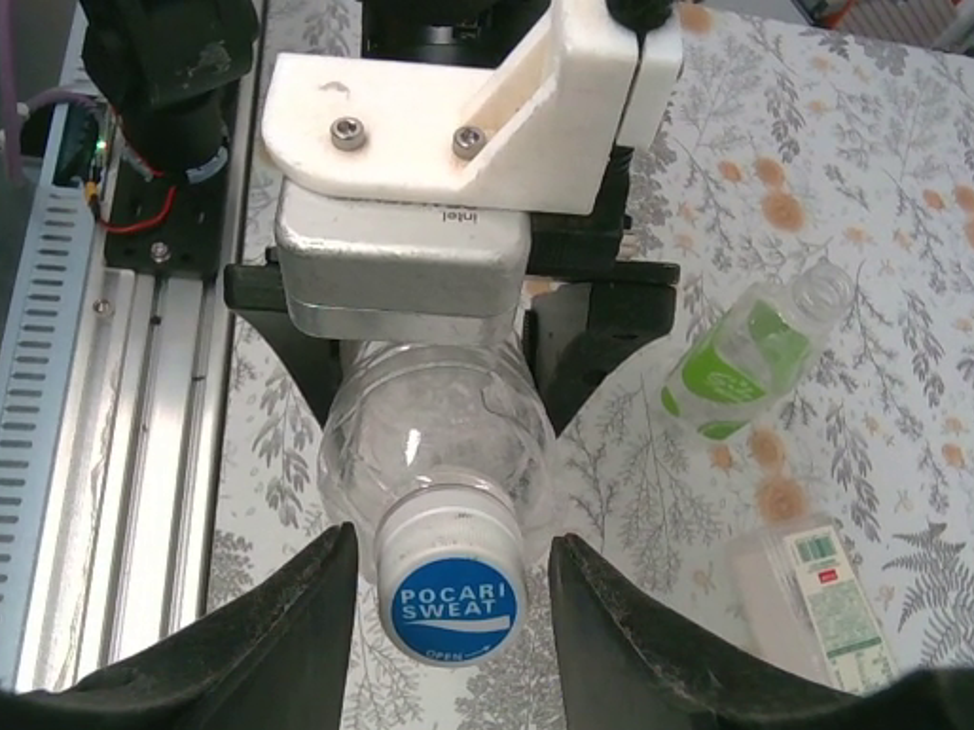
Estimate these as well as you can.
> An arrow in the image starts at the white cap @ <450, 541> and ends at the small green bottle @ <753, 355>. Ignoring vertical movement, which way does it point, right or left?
Right.
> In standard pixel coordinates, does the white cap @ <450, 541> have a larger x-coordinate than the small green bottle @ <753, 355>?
No.
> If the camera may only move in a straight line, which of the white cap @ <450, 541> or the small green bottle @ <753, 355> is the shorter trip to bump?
The white cap.
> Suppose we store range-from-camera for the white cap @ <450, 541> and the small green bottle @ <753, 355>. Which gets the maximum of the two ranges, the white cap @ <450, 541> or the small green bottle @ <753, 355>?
The small green bottle.
